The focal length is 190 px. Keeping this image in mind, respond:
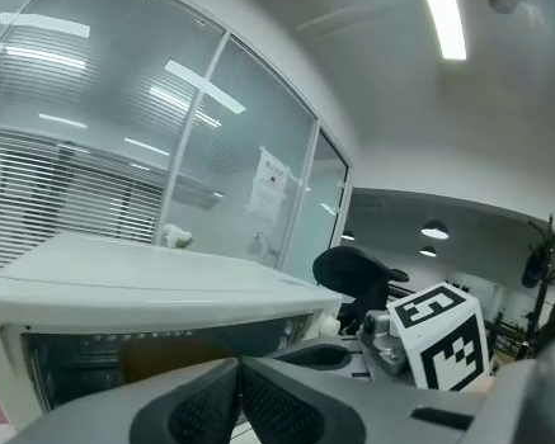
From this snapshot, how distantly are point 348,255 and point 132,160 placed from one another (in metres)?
0.932

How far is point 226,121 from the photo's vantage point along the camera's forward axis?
1.072 metres

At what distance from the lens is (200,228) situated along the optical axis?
3.308 ft

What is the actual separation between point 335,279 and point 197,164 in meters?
0.865

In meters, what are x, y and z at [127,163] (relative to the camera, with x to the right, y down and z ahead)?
(-0.648, -0.298, 0.698)

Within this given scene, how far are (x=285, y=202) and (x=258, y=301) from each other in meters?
1.406

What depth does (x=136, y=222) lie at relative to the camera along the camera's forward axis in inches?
29.30

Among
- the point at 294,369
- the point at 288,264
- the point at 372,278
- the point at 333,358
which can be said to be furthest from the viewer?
the point at 288,264

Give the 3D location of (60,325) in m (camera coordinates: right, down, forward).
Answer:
(-0.115, 0.051, 0.051)

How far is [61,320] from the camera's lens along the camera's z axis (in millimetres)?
52

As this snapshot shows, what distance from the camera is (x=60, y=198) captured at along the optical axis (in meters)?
0.484

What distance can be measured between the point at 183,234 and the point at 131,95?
0.718 meters

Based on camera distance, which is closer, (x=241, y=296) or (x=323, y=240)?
(x=241, y=296)

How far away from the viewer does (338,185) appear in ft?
7.698

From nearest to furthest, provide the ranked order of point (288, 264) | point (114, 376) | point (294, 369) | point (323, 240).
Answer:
point (294, 369), point (114, 376), point (288, 264), point (323, 240)

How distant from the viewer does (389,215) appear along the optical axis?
3.917 m

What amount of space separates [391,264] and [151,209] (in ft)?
14.471

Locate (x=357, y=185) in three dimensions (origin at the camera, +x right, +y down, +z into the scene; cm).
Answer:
(100.0, -46.4, 243.8)

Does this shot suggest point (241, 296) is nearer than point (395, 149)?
Yes

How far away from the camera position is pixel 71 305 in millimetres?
58

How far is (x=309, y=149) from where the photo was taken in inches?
67.99

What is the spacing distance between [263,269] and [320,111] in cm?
189.9

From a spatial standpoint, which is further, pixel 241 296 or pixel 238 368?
pixel 241 296
